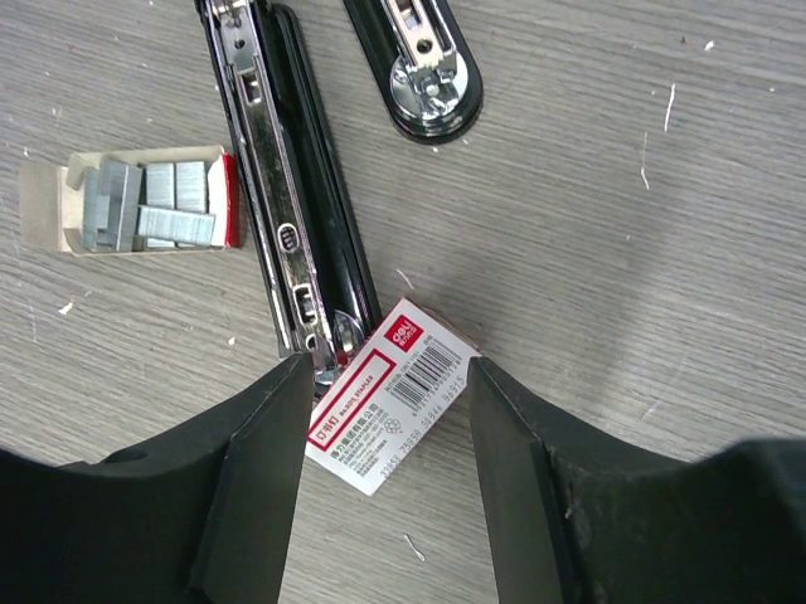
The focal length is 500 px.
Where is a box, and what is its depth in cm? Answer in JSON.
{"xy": [407, 374], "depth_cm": 17.1}
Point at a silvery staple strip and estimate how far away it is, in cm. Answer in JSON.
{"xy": [183, 227], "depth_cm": 19.7}
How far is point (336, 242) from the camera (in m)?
0.18
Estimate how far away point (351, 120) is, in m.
0.20
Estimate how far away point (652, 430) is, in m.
0.18
